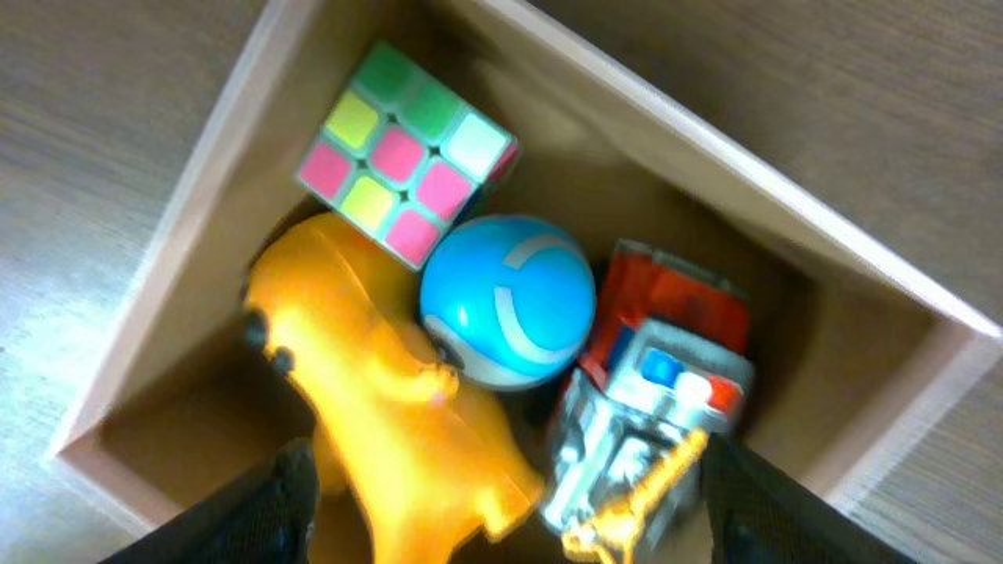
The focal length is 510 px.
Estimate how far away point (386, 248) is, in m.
0.18
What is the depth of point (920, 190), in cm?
20.7
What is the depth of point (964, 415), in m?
0.22
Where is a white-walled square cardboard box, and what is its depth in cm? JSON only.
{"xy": [875, 347], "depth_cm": 14.3}
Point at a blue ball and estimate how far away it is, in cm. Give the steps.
Position in the image: (506, 282)
Edges: (420, 303), (594, 303)
Apparent span = 594 - 420 = 174 px
Real span ≈ 5.7 cm
Depth = focal length * real span / apparent span = 510 * 5.7 / 174 = 16.7 cm
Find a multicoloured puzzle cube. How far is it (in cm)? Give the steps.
Position in the image: (409, 151)
Edges: (334, 106), (466, 205)
Apparent span = sqrt((466 - 334)^2 + (205 - 106)^2) = 165 px
Real span ≈ 5.6 cm
Depth = focal length * real span / apparent span = 510 * 5.6 / 165 = 17.3 cm
